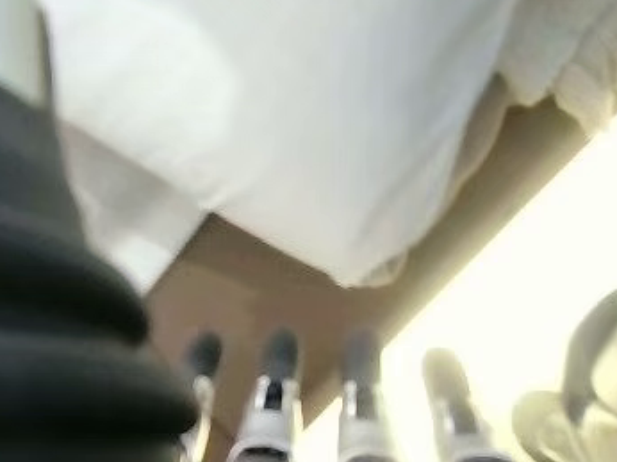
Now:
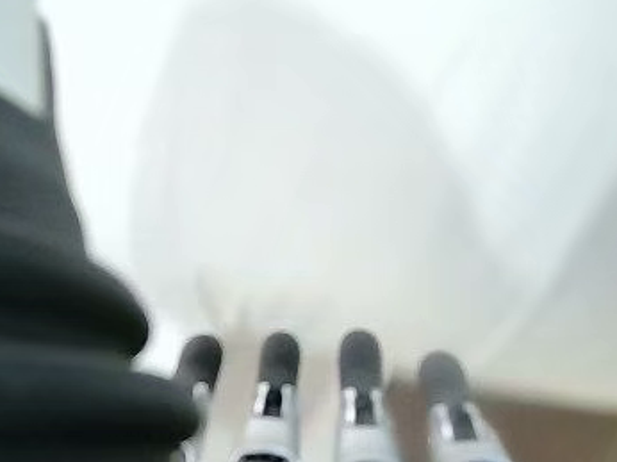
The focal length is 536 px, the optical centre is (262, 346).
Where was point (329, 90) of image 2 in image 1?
out of view
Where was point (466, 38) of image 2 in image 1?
out of view
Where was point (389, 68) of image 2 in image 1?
out of view
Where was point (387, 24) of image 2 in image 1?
out of view
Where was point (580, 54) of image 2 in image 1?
out of view
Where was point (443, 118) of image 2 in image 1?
out of view
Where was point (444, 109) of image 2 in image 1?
out of view
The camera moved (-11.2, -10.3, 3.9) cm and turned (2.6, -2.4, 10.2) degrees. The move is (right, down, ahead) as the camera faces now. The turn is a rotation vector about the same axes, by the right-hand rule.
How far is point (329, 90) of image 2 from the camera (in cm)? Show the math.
Same point in image 1: out of view, so can't triangulate
Estimated depth ≈ 22.4 cm
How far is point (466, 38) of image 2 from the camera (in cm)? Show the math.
Same point in image 1: out of view, so can't triangulate
Estimated depth ≈ 20.8 cm
